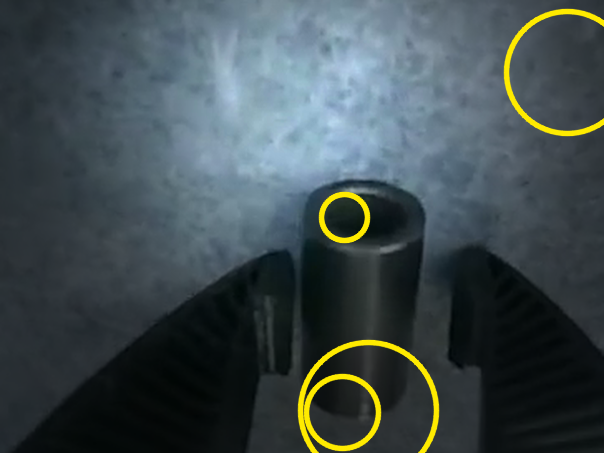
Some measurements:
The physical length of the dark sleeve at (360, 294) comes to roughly 4 cm.
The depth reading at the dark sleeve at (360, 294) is 11 cm.
